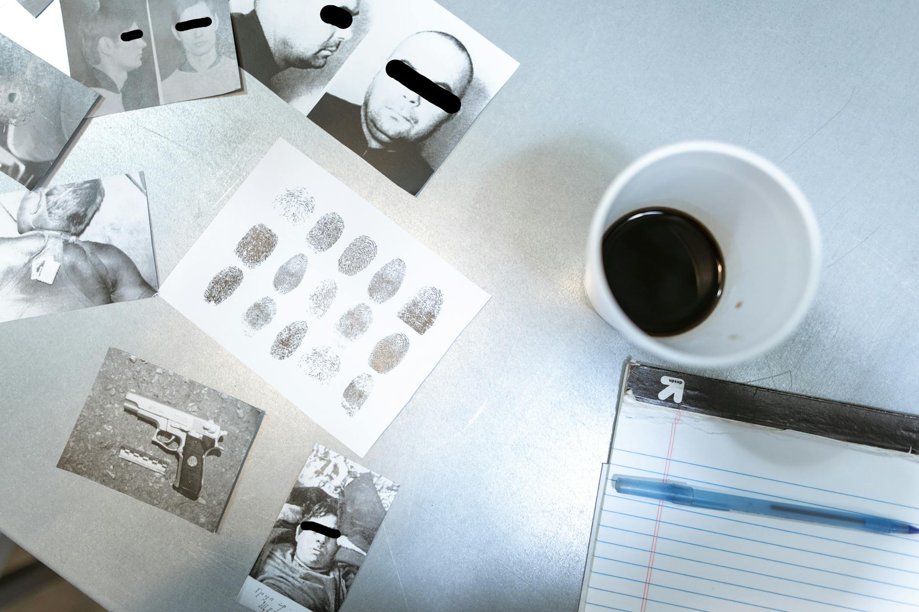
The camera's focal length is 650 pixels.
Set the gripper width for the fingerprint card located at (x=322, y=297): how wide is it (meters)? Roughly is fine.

0.13 meters

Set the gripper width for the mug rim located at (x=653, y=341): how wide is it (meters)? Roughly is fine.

0.08 meters

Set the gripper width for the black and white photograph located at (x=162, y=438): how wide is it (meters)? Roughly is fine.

0.08 meters

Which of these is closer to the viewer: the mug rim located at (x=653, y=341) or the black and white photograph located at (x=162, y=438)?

the mug rim

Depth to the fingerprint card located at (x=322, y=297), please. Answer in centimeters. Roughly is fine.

31 centimeters

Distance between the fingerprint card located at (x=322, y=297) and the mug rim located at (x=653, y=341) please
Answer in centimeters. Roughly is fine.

16 centimeters

